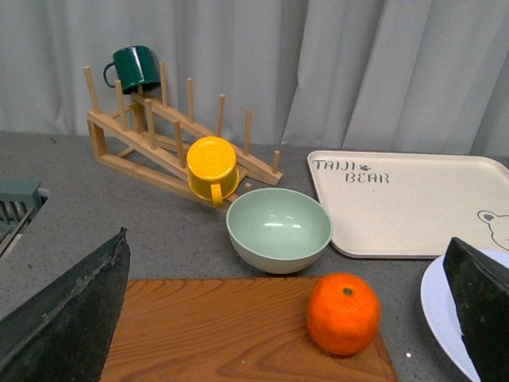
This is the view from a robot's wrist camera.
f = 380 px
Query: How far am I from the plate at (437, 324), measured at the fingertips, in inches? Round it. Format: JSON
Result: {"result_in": 15}
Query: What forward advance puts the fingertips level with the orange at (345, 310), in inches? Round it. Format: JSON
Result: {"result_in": 6}
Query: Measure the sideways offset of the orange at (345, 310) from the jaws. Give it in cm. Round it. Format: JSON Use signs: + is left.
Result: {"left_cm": -8}
